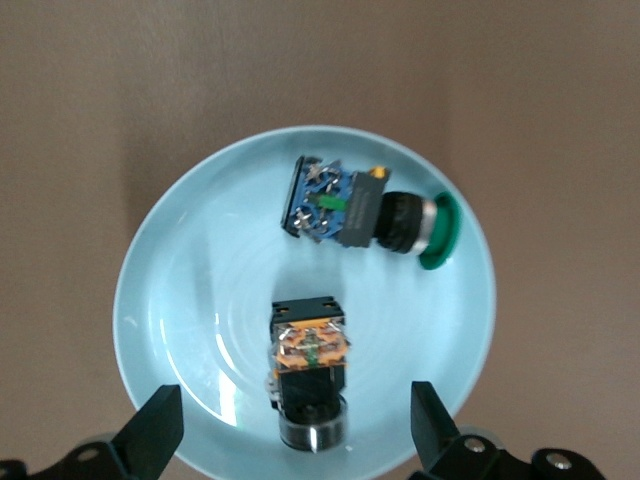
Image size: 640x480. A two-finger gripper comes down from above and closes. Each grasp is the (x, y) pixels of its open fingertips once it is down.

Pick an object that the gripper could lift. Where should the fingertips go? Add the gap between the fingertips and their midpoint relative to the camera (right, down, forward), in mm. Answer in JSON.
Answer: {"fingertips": [[244, 370], [360, 360]], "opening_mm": 61, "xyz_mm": [-10, 63, 200]}

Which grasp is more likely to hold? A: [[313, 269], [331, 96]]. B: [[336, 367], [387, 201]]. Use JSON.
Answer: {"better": "A", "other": "finger_hits_object"}

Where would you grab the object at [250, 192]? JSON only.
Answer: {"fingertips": [[325, 260], [347, 109]]}

